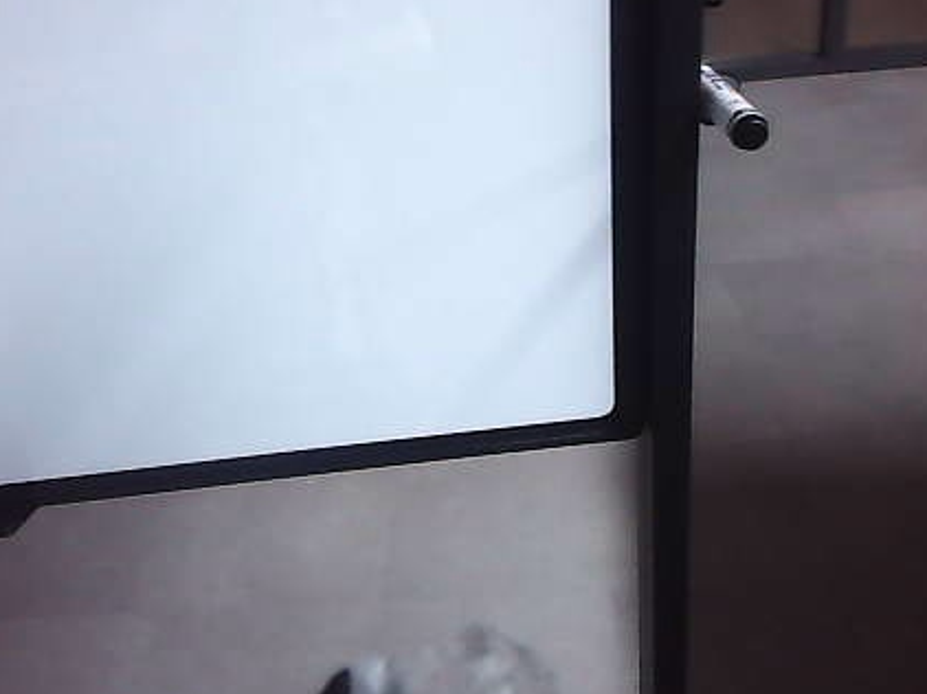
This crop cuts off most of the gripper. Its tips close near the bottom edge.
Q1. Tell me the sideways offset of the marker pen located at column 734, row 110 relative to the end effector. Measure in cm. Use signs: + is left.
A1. -12.1

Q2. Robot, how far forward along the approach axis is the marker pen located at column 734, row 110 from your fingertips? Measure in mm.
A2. 355

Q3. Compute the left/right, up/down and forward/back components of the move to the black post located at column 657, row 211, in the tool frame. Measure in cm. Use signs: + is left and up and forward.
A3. [-9.4, -12.9, 35.9]

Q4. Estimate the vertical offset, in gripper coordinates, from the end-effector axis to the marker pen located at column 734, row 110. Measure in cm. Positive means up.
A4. -7.8

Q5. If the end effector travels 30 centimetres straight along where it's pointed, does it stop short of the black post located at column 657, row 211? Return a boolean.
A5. true

